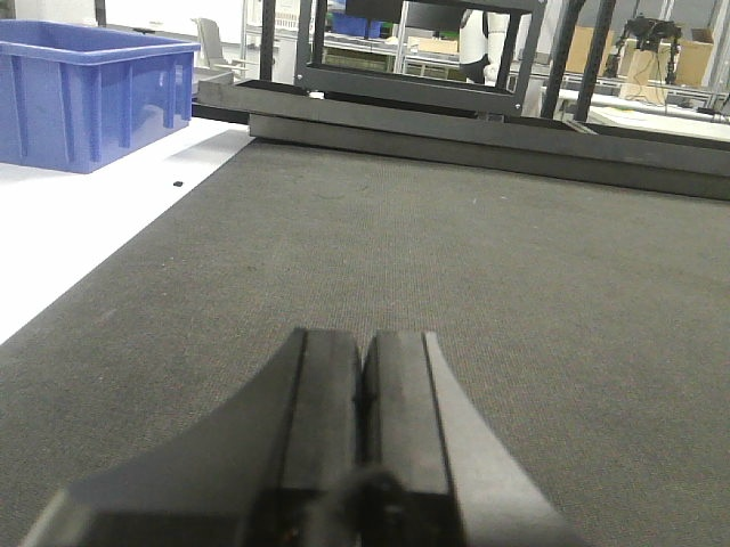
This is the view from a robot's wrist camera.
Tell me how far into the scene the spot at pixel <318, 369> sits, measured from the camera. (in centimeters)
I'd say 9.7 centimeters.

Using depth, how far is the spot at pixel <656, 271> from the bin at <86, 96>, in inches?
Roughly 29.1 inches.

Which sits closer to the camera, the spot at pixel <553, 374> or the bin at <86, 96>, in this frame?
The spot at pixel <553, 374> is the nearer one.

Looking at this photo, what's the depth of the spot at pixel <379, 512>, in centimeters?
I'd estimate 7.2 centimeters.

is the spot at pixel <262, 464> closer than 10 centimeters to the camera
yes

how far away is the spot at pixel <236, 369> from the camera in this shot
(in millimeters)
That's 358 millimeters.

